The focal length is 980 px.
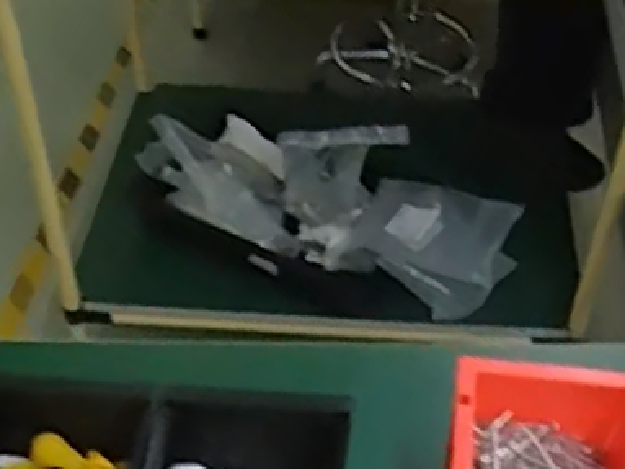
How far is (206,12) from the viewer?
8.193ft

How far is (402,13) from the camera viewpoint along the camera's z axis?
7.347 feet

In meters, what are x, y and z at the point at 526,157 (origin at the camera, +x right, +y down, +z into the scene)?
(0.406, -0.145, 1.871)

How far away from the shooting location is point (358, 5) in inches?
90.77

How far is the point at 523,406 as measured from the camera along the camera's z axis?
1.834 ft

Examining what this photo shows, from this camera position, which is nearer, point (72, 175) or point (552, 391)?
point (552, 391)

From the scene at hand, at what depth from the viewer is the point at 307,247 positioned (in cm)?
163.6

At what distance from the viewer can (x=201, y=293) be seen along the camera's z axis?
166.8 centimetres

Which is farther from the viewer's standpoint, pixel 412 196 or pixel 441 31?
pixel 441 31

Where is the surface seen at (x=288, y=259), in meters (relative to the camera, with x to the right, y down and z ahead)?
(-0.040, 0.041, 1.623)

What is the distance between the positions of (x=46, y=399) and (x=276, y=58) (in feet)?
6.875

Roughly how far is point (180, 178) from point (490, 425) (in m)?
1.199

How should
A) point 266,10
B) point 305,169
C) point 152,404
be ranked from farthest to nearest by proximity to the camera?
point 266,10 → point 305,169 → point 152,404

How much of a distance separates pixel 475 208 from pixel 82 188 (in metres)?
0.890

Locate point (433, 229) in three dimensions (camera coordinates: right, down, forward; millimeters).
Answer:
(195, -8, 1592)

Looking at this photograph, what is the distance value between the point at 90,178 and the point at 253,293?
2.085 feet

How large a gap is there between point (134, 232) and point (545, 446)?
49.15 inches

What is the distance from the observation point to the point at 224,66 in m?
2.570

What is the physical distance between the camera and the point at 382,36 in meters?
2.278

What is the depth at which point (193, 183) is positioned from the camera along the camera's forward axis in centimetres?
164.4

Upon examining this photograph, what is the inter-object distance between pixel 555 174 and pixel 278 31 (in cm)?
95.4

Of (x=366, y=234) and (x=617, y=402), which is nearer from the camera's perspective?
(x=617, y=402)

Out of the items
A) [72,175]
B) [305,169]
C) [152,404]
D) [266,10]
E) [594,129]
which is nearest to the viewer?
[152,404]
